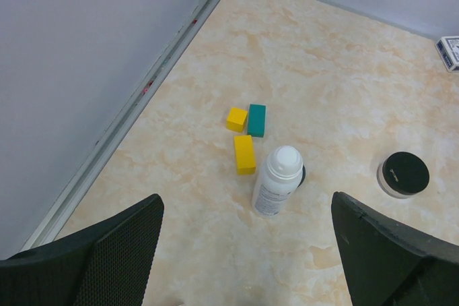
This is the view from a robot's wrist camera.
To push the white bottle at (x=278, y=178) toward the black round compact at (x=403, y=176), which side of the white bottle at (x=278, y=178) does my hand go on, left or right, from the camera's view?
left

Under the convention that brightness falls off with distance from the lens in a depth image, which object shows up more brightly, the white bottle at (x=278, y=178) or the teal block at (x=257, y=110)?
the white bottle

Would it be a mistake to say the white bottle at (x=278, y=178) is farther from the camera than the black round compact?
yes

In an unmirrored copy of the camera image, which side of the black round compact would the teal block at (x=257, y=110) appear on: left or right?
left

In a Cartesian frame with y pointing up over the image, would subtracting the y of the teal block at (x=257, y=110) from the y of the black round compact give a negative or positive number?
negative

